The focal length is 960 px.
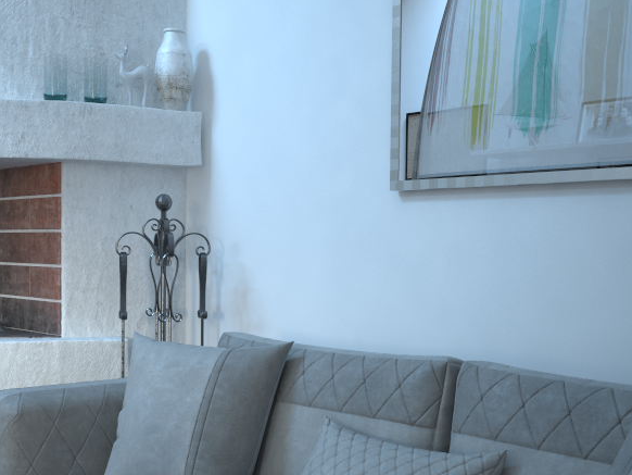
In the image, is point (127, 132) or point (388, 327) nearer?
point (388, 327)

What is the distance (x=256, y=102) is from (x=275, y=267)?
26.1 inches

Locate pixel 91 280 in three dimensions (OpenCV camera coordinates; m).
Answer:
(-0.92, 0.18, 3.92)

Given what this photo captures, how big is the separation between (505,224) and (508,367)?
770 millimetres

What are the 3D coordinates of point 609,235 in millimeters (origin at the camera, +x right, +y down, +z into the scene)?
(810, -4, 2720)

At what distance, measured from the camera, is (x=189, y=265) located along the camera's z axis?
164 inches

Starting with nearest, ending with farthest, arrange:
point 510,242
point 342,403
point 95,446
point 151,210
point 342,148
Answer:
point 342,403
point 95,446
point 510,242
point 342,148
point 151,210

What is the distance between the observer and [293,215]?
12.0 ft

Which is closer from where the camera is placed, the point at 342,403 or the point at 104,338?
the point at 342,403

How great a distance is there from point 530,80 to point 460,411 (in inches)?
42.6

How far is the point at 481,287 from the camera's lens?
9.94 ft

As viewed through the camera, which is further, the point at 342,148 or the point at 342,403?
the point at 342,148

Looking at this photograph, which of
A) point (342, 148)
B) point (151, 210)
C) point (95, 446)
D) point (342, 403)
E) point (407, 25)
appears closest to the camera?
point (342, 403)

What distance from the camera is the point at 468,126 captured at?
9.96ft

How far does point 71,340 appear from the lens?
3.77 meters

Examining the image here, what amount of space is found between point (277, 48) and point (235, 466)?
1802mm

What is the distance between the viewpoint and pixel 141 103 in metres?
3.95

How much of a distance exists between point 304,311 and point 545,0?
1413 mm

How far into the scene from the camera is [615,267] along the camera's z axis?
2705 millimetres

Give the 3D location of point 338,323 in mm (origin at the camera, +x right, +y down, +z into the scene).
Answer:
(80, 311, 3485)

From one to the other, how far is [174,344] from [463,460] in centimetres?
101

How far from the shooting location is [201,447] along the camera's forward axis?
2.54 meters

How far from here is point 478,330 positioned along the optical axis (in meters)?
3.03
